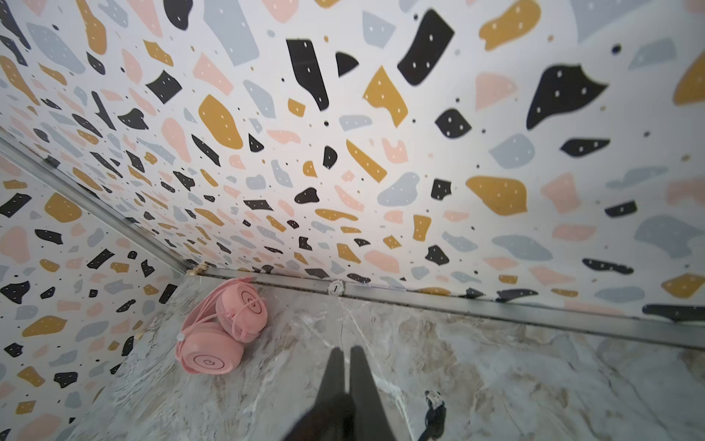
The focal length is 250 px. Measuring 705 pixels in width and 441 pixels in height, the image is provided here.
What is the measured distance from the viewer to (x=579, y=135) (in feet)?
0.60

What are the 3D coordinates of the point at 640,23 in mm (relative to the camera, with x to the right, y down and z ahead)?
(161, -100, 136)

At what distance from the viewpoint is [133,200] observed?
1.859 feet

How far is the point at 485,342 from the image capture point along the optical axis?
12.83 inches

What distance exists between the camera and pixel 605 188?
204 millimetres

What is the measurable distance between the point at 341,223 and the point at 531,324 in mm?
282

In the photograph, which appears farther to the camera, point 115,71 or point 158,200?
point 158,200

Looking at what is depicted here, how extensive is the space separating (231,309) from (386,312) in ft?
0.88

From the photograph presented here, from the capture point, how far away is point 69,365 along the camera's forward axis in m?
0.59

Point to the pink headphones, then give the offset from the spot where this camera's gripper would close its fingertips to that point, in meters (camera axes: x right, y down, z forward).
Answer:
(217, 335), offset (-0.218, 0.136, 0.325)

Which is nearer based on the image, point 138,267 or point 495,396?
point 495,396

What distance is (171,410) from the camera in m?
0.47

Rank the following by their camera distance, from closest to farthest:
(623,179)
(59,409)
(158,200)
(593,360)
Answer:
(623,179) < (593,360) < (158,200) < (59,409)

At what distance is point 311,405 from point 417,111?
1.313ft

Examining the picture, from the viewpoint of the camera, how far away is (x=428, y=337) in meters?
0.36

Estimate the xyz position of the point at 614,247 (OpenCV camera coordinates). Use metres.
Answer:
(0.259, 0.026, 0.239)

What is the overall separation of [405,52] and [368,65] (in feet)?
0.10

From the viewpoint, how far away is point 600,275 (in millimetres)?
270
